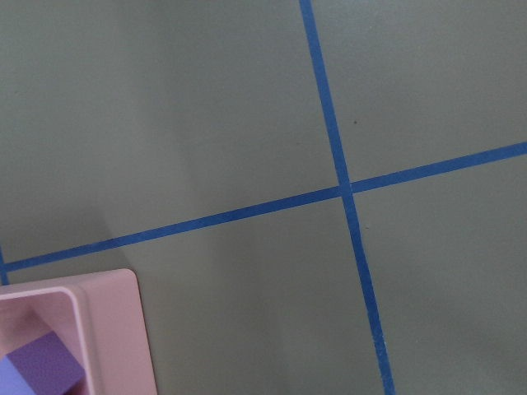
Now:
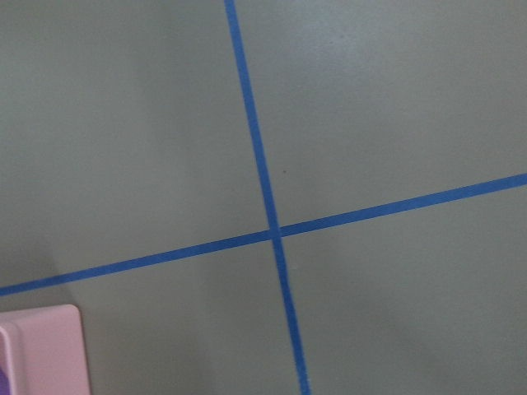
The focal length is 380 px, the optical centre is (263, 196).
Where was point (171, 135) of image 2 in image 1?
[229, 86]
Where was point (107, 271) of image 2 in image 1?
[163, 234]
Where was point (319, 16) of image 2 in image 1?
out of view
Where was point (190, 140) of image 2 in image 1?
[250, 91]
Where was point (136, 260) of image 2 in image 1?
[194, 221]
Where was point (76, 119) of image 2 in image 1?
[125, 73]
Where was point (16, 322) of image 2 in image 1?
[82, 285]
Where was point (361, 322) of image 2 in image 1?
[441, 283]
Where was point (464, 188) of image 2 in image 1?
out of view
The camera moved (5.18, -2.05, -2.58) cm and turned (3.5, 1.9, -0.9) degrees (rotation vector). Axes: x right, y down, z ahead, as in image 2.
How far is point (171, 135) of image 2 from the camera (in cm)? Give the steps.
Same point in image 1: (229, 86)
Lens distortion: small
Corrected for the turn = (229, 86) rotated by (-3.5, -1.9, 0.9) degrees = (218, 110)
Disparity in x = 218 - 171 = 47 px
Pixels from centre = 218 - 263 = -45 px
Depth = (focal length * move right - pixels from centre * move ahead) / disparity = (380 * 5.18 - (-45) * (-2.58)) / 47 = (1968.4 - 116.1) / 47 = 1852.3 / 47 = 39.4 cm
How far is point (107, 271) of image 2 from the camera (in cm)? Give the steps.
Same point in image 1: (163, 234)
Lens distortion: small
Corrected for the turn = (163, 234) rotated by (-3.5, -1.9, 0.9) degrees = (148, 256)
Disparity in x = 148 - 107 = 41 px
Pixels from centre = 148 - 263 = -115 px
Depth = (focal length * move right - pixels from centre * move ahead) / disparity = (380 * 5.18 - (-115) * (-2.58)) / 41 = (1968.4 - 296.7) / 41 = 1671.7 / 41 = 40.8 cm
